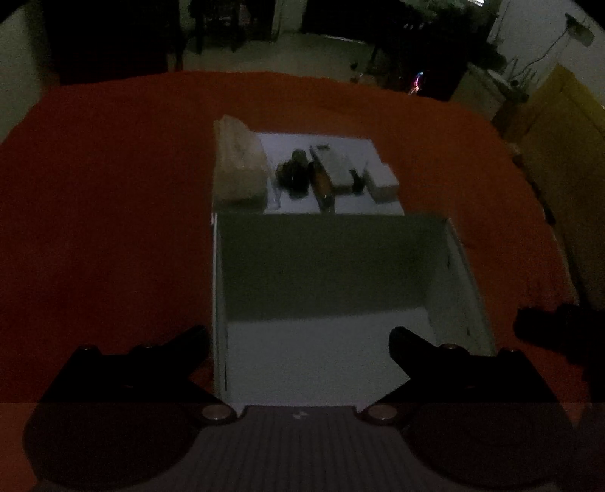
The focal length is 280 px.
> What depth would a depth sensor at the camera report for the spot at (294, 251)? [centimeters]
Roughly 41.2 cm
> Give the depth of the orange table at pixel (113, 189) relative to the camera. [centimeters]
Roughly 47.1 cm
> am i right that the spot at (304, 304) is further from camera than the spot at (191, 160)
Nope
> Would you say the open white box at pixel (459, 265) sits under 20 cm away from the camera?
Nope
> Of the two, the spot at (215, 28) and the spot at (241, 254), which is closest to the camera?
The spot at (241, 254)
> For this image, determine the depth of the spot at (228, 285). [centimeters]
Roughly 42.0 cm
